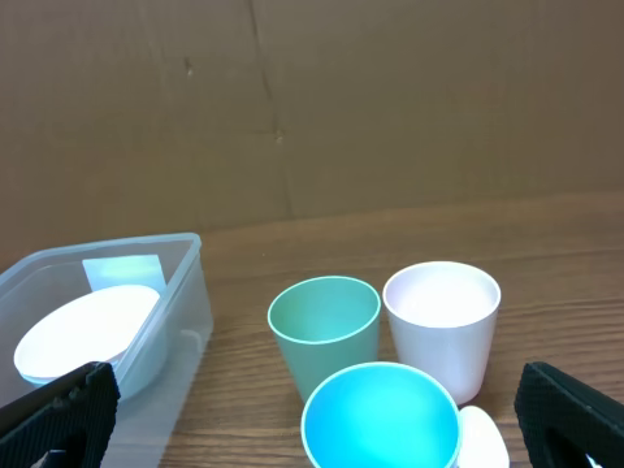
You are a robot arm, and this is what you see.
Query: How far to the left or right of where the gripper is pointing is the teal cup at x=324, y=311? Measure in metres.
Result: 0.009 right
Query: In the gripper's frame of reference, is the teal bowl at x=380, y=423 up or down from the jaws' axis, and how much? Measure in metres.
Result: 0.130 down
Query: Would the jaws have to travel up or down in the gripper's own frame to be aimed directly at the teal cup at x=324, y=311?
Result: down
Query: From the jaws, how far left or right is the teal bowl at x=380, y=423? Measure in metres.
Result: 0.039 right
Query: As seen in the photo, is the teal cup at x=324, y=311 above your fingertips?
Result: yes
